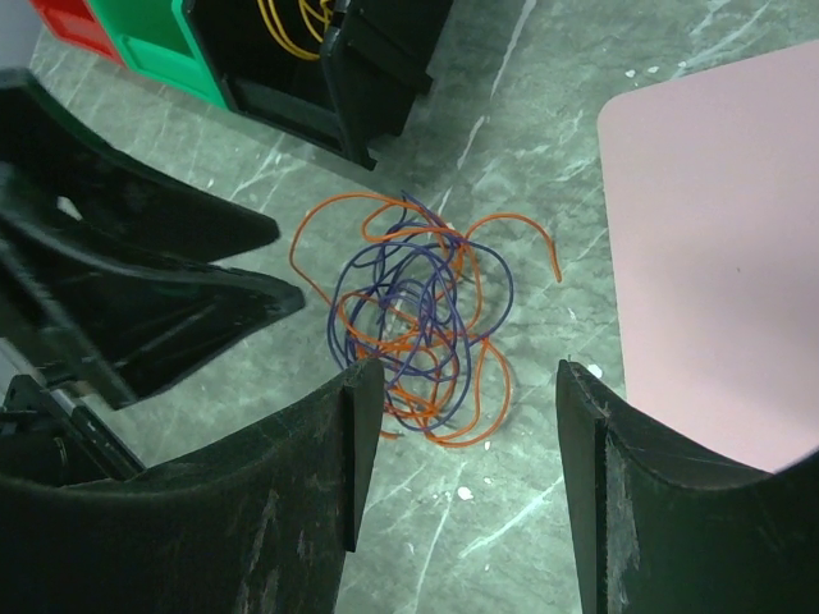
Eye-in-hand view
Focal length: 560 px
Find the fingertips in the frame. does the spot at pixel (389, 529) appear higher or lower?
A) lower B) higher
A) lower

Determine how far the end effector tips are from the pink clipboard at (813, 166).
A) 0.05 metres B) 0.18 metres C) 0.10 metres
B) 0.18 metres

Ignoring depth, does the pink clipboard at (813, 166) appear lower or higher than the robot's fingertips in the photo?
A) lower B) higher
B) higher

